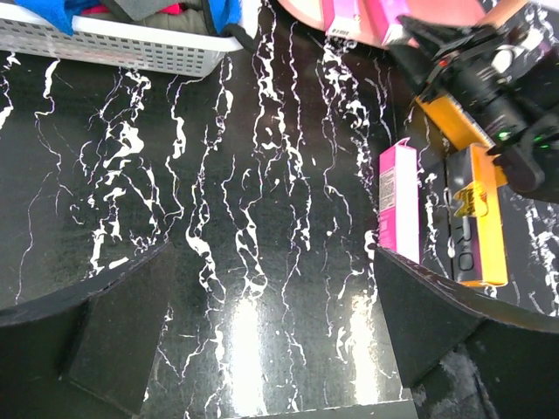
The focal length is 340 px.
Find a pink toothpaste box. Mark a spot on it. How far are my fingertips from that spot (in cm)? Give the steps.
Where the fingertips would meet: at (276, 257), depth ~ 14.9 cm
Pink toothpaste box: at (398, 207), depth ~ 41.7 cm
Ahead = object depth - fingertip depth = 41.7 - 14.9 = 26.8 cm
Right of the fingertips ~ 14.6 cm
Down from the fingertips ~ -2.6 cm
Total distance = sqrt(ahead**2 + right**2 + down**2) = sqrt(26.8**2 + 14.6**2 + (-2.6)**2) = 30.6 cm
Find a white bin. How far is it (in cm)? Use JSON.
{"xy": [100, 41], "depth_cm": 32.9}
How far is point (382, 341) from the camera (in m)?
0.406
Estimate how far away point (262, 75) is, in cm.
45.3
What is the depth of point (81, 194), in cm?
35.1
